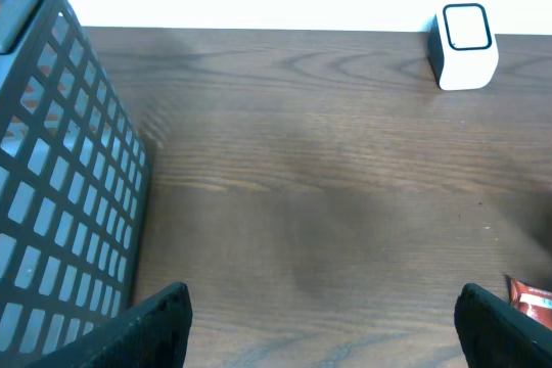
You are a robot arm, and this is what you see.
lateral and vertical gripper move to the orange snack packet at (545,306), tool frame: right: 25.3 centimeters / down: 21.5 centimeters
